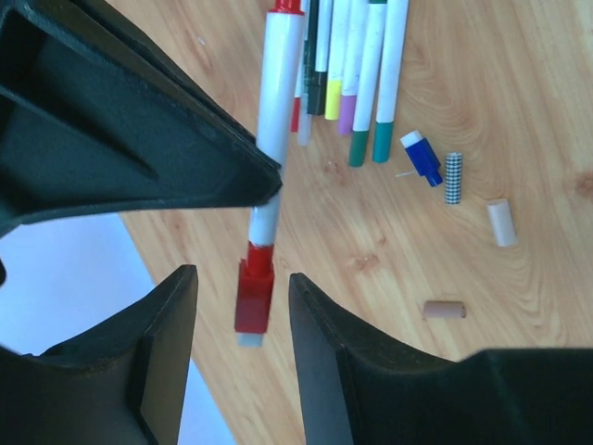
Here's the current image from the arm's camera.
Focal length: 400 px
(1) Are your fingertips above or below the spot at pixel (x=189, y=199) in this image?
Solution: below
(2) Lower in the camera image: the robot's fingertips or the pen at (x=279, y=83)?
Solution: the robot's fingertips
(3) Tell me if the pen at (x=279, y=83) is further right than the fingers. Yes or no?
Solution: yes
